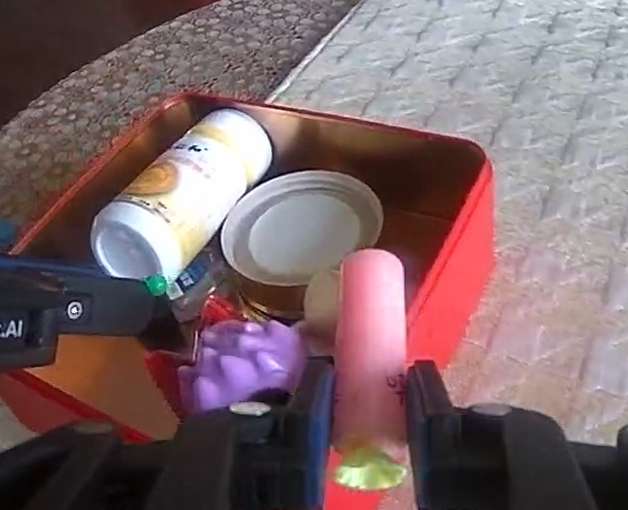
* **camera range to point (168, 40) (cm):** 57.9
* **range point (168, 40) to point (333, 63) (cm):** 16.6
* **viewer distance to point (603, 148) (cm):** 38.4
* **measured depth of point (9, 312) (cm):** 14.9
